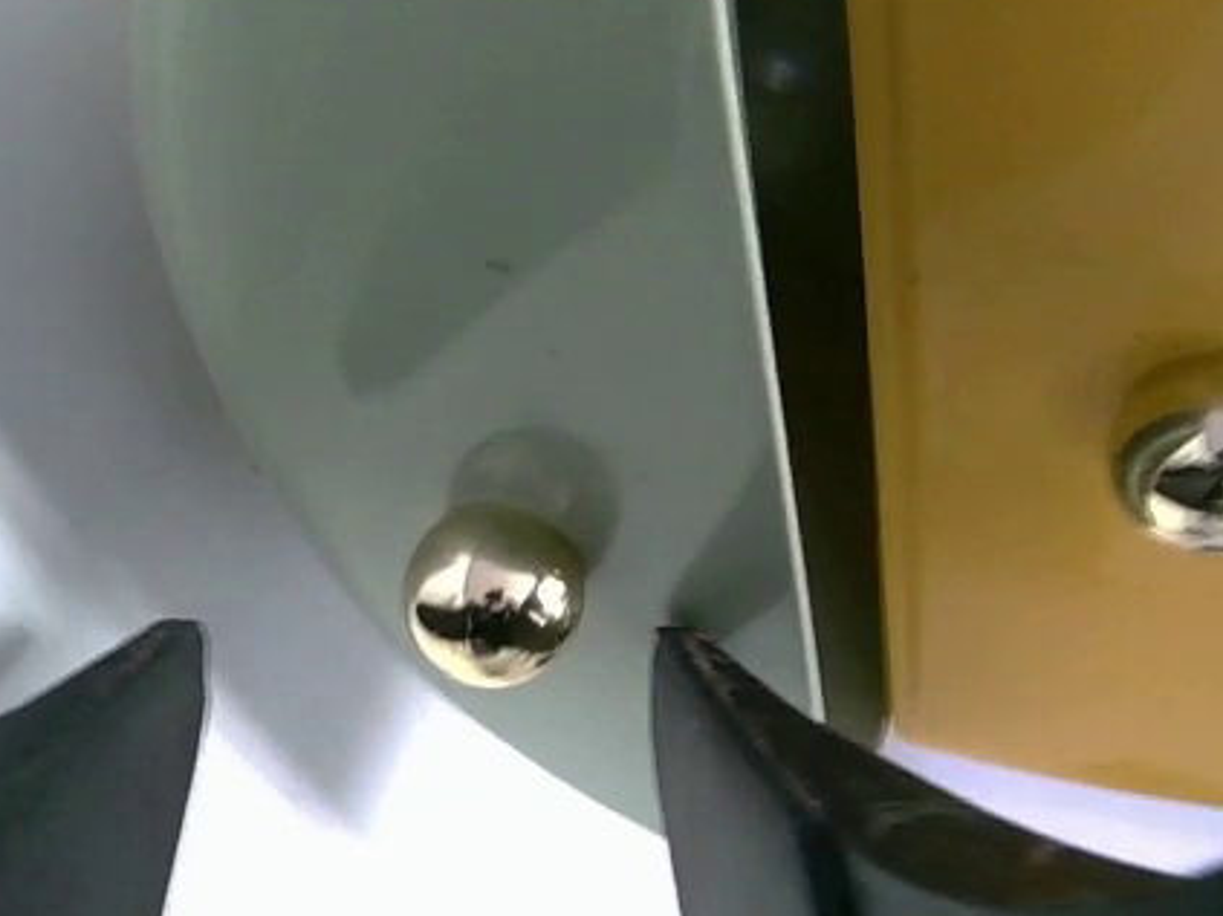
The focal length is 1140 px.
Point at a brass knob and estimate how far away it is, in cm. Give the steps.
Location: (495, 582)
Endpoints: (422, 539), (560, 649)
Size in the image = √((560 - 422)² + (649 - 539)²) = 176 px
Actual size ≈ 2.3 cm
Depth = focal length × actual size / size in the image = 1140 × 2.3 / 176 = 14.9 cm
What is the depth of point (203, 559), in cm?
18.5
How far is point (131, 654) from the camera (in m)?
0.129
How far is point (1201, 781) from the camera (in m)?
0.192
